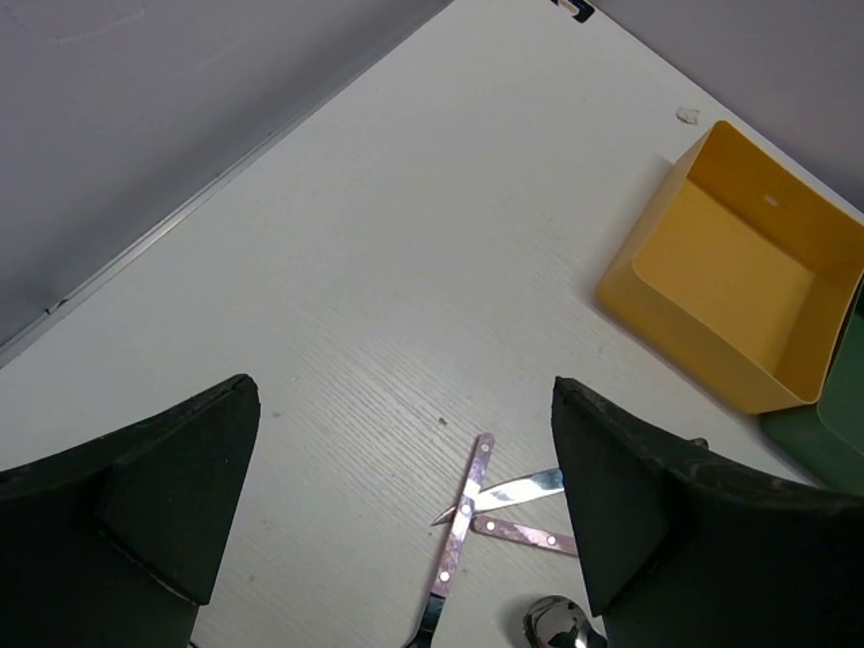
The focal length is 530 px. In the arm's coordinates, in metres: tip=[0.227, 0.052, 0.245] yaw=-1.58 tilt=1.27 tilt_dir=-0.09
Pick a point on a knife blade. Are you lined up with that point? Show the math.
Knife blade: at (547, 482)
Going straight down, the gripper lands at: (327, 476)
Offset right in the image ≈ 0.163 m
Offset up in the image ≈ 0.001 m
Image right, in the arm's axes = (cos(yaw), sin(yaw)) = (cos(-1.58), sin(-1.58)) = (-0.009, -1.000)
Image up, in the arm's axes = (-sin(yaw), cos(yaw)) = (1.000, -0.009)
Move = offset right · image right + offset up · image up = 0.163 · (-0.009, -1.000) + 0.001 · (1.000, -0.009) = (0.000, -0.163) m
New position = tip + move = (0.227, 0.052) + (0.000, -0.163) = (0.227, -0.111) m
Distance to move = √(0.000² + (-0.163)²) = 0.163 m
Lined up (within 0.02 m)? 0.163 ≥ 0.02, so no
